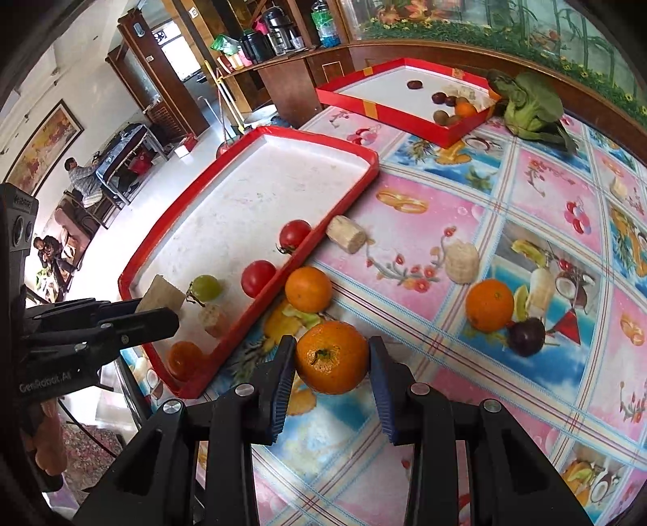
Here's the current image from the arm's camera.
Input: Pixel <363, 161> and pixel <296, 282>: which of them is farther from the lens?
Output: Of pixel <363, 161> and pixel <296, 282>, the one sitting further away is pixel <363, 161>.
Input: depth check: pixel <385, 223> vs pixel <370, 98>, which is farther
Output: Of pixel <385, 223> and pixel <370, 98>, the one sitting further away is pixel <370, 98>.
Input: Give me the depth of pixel <426, 306>. Answer in millimetres.
Output: The depth of pixel <426, 306> is 175 mm.
Input: Compare the depth of pixel <268, 164> and pixel <333, 381>. Which is farther?
Output: Of the two, pixel <268, 164> and pixel <333, 381>, the farther is pixel <268, 164>.
Input: How far do you reckon pixel <333, 381> is from pixel <426, 306> (millimetres)?
Output: The 3D distance between pixel <333, 381> and pixel <426, 306> comes to 106 mm.
